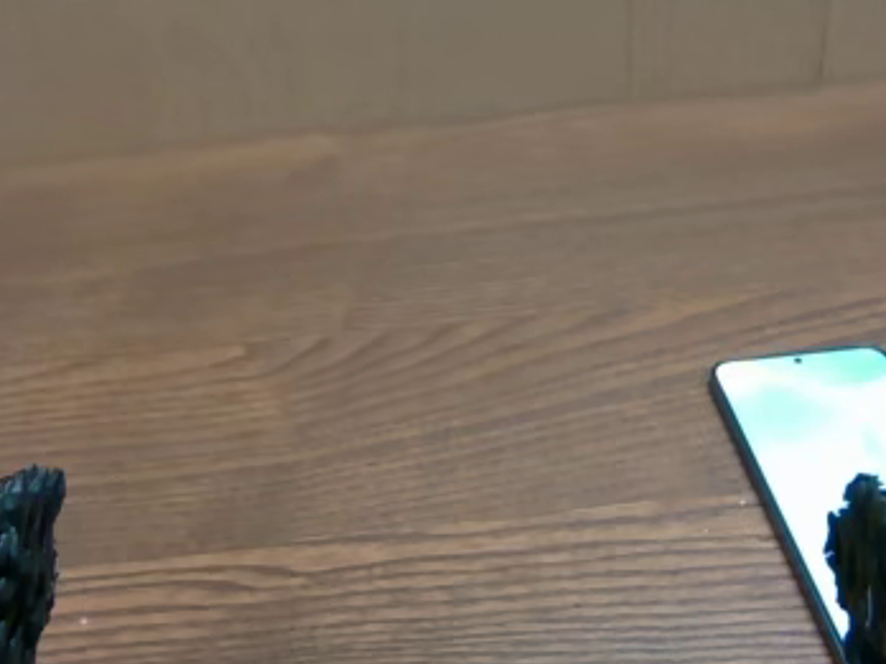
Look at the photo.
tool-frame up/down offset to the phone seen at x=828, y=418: 138 mm down
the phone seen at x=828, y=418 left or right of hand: Right
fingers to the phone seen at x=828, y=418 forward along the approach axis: 190 mm
